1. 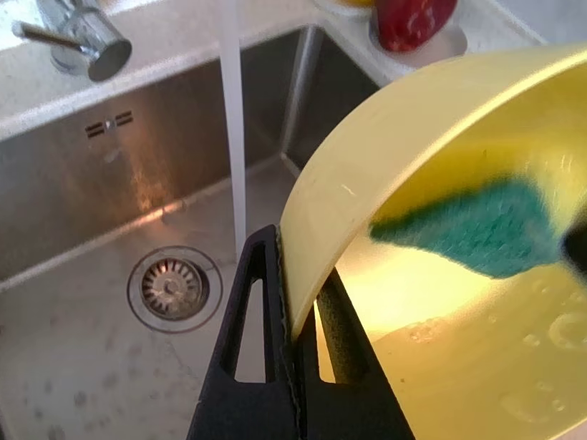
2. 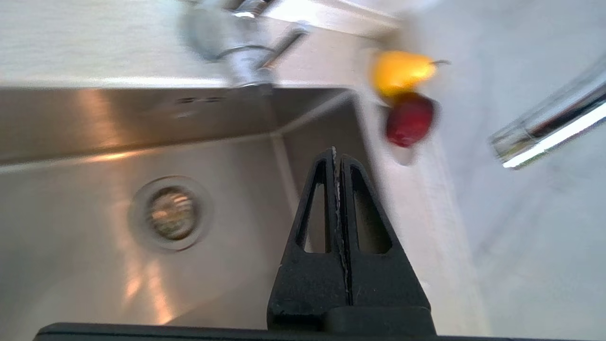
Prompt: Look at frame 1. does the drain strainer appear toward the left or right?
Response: Left

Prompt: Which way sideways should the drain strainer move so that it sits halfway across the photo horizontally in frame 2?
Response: Right

